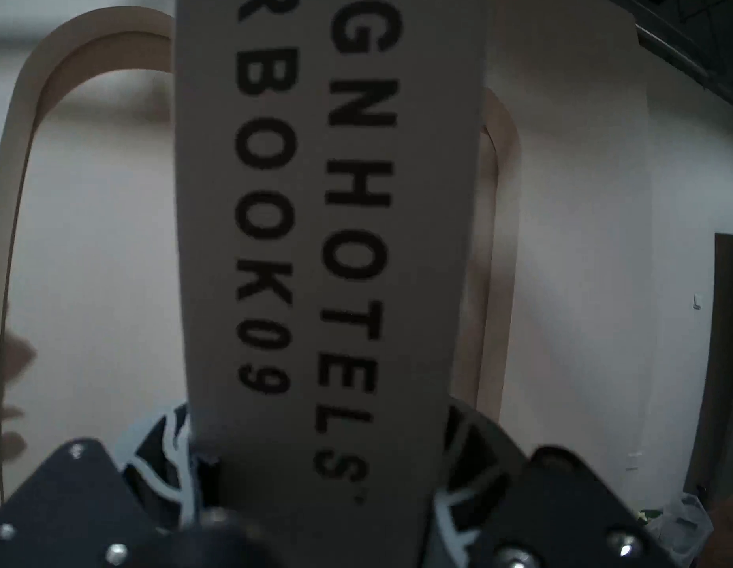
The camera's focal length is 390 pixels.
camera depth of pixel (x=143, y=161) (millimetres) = 1407
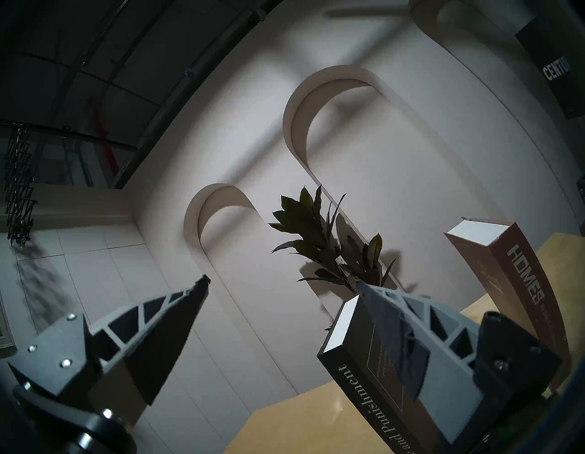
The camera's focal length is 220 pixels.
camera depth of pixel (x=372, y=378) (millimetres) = 232
